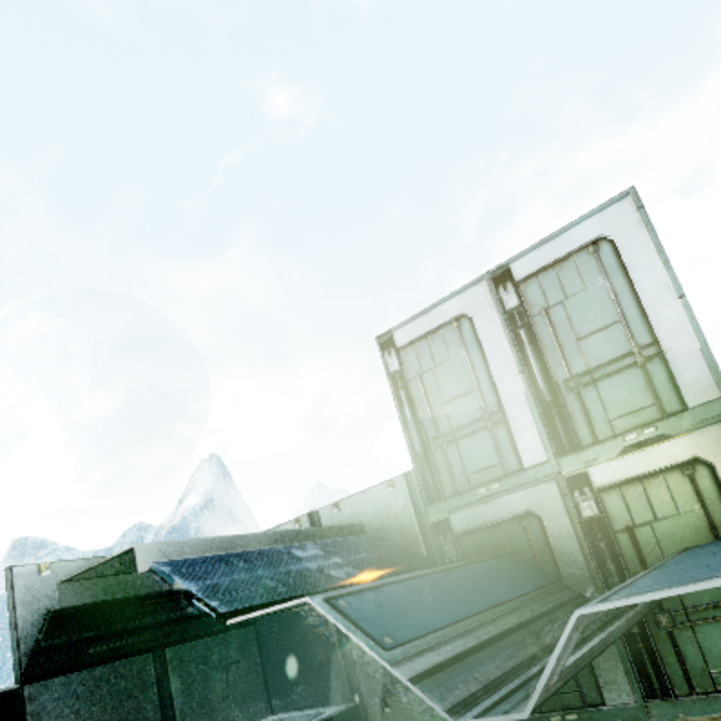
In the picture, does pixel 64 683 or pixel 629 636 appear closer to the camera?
pixel 629 636

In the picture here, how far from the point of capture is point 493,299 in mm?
7228

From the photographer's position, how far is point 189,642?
777 cm

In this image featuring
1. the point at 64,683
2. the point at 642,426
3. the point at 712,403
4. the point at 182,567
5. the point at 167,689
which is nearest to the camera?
the point at 182,567

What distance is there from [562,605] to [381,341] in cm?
422

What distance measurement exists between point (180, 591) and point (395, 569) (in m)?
2.88

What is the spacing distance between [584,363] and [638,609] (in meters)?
2.78

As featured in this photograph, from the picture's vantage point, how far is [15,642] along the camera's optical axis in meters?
6.26

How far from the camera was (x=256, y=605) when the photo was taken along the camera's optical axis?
4654 millimetres

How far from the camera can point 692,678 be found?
205 inches

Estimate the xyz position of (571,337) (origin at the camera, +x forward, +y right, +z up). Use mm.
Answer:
(6578, 2384, 221)

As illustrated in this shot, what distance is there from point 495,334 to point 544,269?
920 millimetres

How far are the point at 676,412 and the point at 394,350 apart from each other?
11.8 ft

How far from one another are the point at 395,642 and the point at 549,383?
391 cm

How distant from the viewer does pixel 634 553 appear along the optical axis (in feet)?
18.8

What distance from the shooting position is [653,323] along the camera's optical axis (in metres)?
6.06

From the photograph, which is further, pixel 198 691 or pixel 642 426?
pixel 198 691

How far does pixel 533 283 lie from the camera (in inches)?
275

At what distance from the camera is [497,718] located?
114 inches

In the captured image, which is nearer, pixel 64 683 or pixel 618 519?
pixel 618 519

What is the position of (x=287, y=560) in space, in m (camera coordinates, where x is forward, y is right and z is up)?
(5.80, -0.75, -2.09)

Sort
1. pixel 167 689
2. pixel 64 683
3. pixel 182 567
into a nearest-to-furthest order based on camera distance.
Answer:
1. pixel 182 567
2. pixel 64 683
3. pixel 167 689

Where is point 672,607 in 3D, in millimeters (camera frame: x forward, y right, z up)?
(5431, 3105, -2458)
